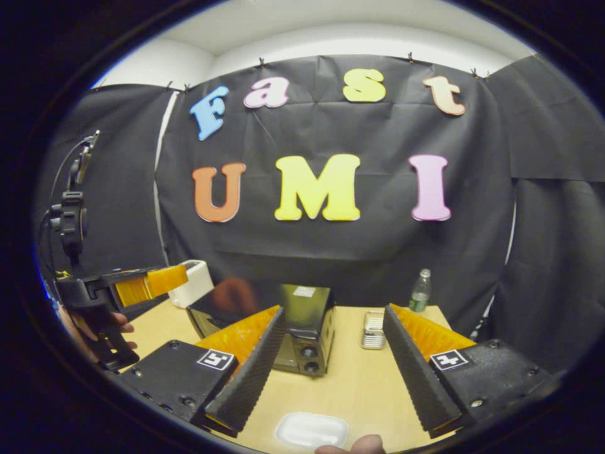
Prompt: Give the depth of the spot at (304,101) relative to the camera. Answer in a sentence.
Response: The camera is separated from the spot at (304,101) by 78.2cm.

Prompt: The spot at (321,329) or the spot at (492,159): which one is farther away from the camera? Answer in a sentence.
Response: Comparing the spot at (321,329) with the spot at (492,159), the object at greater depth is the spot at (492,159).

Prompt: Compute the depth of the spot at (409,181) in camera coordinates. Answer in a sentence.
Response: Measured from the camera, the spot at (409,181) is 71.1cm away.

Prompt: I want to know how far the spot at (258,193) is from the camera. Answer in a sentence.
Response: Seen from the camera, the spot at (258,193) lies at a depth of 88.0cm.

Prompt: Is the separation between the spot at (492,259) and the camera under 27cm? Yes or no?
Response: no

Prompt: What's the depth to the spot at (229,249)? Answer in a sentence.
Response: The camera sees the spot at (229,249) at a depth of 92.6cm.

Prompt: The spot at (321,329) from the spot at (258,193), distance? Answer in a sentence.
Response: From the spot at (321,329) to the spot at (258,193) it is 69.6cm.

